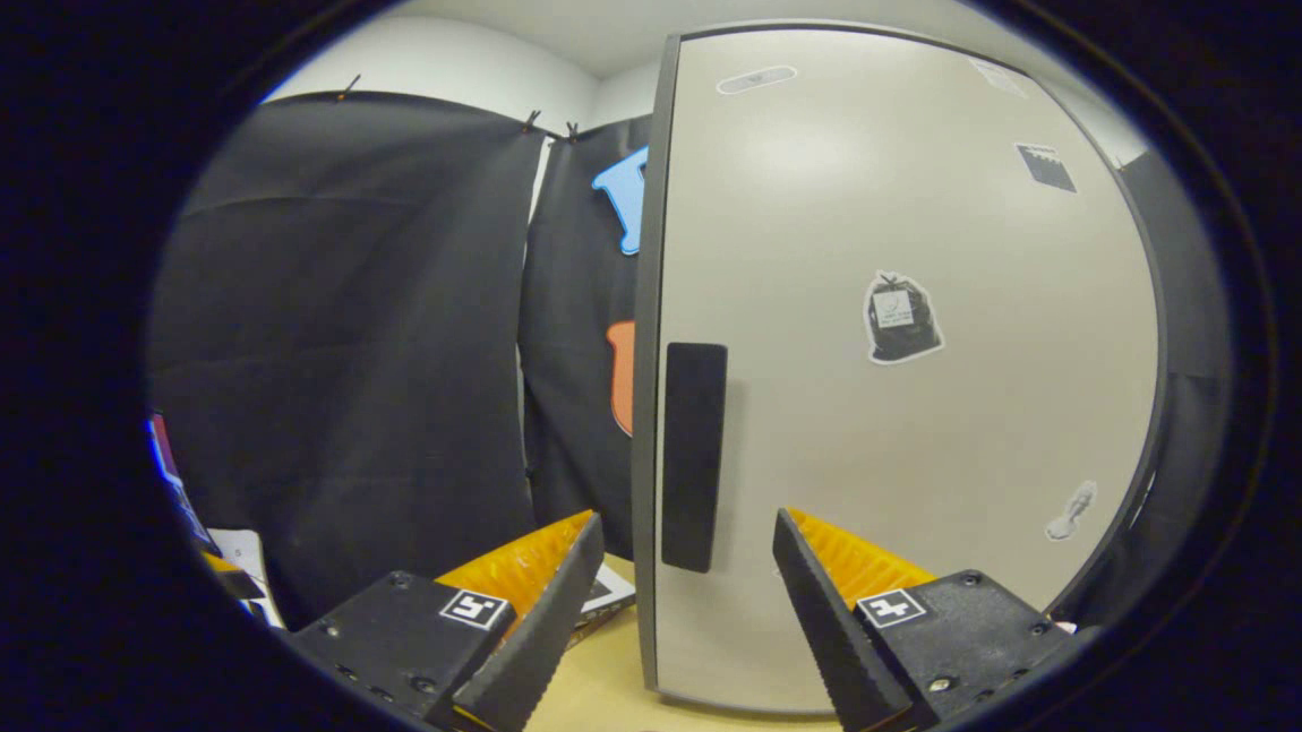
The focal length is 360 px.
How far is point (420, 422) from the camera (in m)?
0.684
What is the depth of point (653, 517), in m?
0.221
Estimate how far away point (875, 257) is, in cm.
15.9
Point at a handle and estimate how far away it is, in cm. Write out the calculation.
Location: (696, 364)
Edges: (663, 455), (719, 458)
Apparent size = √((719 − 663)² + (458 − 455)²) = 56 px
Real size ≈ 2.7 cm
Depth = focal length × real size / apparent size = 360 × 2.7 / 56 = 17.4 cm
